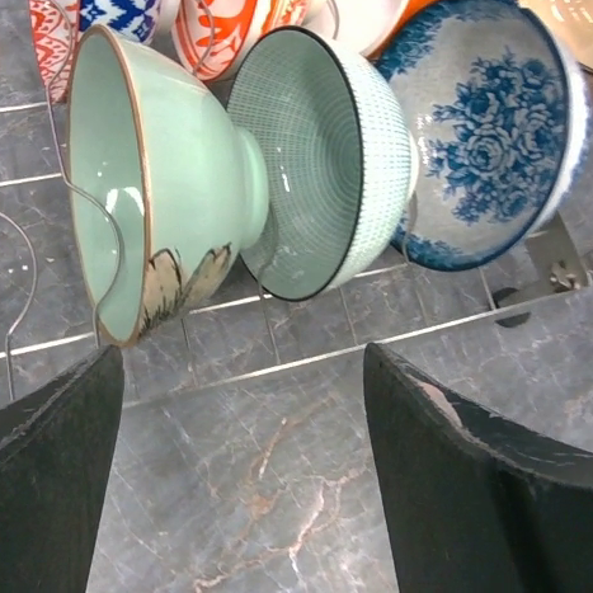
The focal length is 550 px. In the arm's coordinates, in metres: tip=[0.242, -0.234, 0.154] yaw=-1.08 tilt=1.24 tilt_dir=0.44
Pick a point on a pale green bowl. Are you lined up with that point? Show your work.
Pale green bowl: pixel (166, 164)
Going straight down, the gripper lands at: (201, 422)
Gap right in the picture ≈ -0.023 m
Gap up in the picture ≈ 0.060 m
Picture right, in the arm's axes = (cos(yaw), sin(yaw)) = (cos(-1.08), sin(-1.08)) = (0.471, -0.882)
Picture up, in the arm's axes = (-sin(yaw), cos(yaw)) = (0.882, 0.471)
Move = gap right × picture right + gap up × picture up = -0.023 × (0.471, -0.882) + 0.060 × (0.882, 0.471) = (0.042, 0.049) m
Target = tip + move = (0.242, -0.234) + (0.042, 0.049) = (0.284, -0.185) m
Distance to move = √(0.042² + 0.049²) = 0.065 m
Lined up (within 0.02 m)? 0.065 ≥ 0.02, so no
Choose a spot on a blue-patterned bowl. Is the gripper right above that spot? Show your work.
Blue-patterned bowl: pixel (484, 78)
Going straight down, the gripper lands at: (201, 422)
Gap right in the picture ≈ 0.121 m
Gap up in the picture ≈ 0.145 m
Picture right, in the arm's axes = (cos(yaw), sin(yaw)) = (cos(-1.08), sin(-1.08)) = (0.471, -0.882)
Picture up, in the arm's axes = (-sin(yaw), cos(yaw)) = (0.882, 0.471)
Move = gap right × picture right + gap up × picture up = 0.121 × (0.471, -0.882) + 0.145 × (0.882, 0.471) = (0.185, -0.038) m
Target = tip + move = (0.242, -0.234) + (0.185, -0.038) = (0.427, -0.272) m
Distance to move = √(0.185² + (-0.038)²) = 0.189 m
Lined up (within 0.02 m)? 0.189 ≥ 0.02, so no
